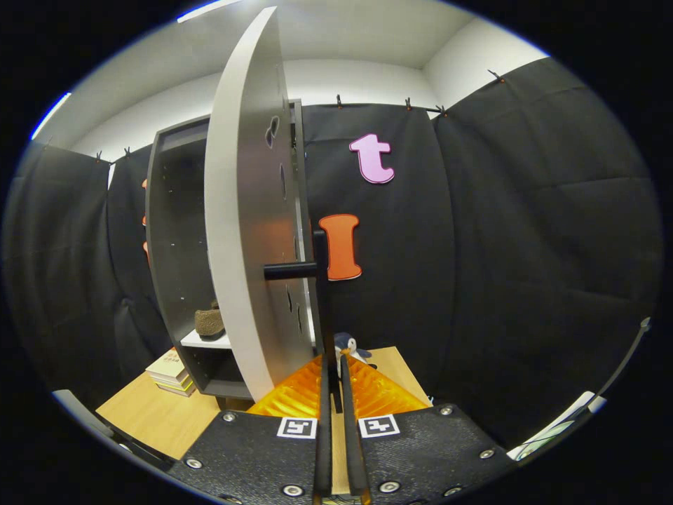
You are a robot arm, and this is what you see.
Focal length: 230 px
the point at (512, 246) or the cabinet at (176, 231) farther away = The point at (512, 246)
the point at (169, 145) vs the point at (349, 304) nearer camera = The point at (169, 145)
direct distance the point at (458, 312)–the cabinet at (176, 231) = 1196 millimeters
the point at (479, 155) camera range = 792 millimeters
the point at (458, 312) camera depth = 989 millimeters
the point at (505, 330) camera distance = 762 millimeters
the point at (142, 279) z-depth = 840 millimeters
